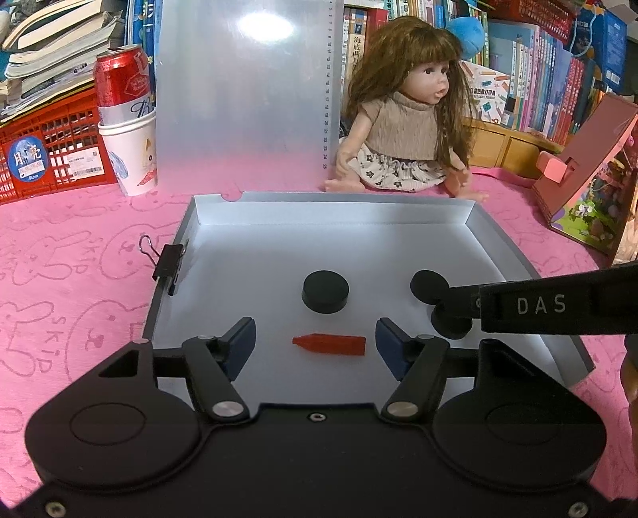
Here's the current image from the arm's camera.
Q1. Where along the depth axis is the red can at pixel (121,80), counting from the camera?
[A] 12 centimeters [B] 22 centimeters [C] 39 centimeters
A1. [B]

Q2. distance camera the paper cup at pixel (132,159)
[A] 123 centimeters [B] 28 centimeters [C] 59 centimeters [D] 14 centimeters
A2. [B]

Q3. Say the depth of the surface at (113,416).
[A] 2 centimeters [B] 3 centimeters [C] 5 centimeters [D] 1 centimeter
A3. [C]

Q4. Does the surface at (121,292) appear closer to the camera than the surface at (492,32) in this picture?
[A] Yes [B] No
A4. [A]

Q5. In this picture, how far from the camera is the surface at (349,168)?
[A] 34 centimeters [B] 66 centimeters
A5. [A]

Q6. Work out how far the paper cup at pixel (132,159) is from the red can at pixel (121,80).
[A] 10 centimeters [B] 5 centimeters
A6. [A]

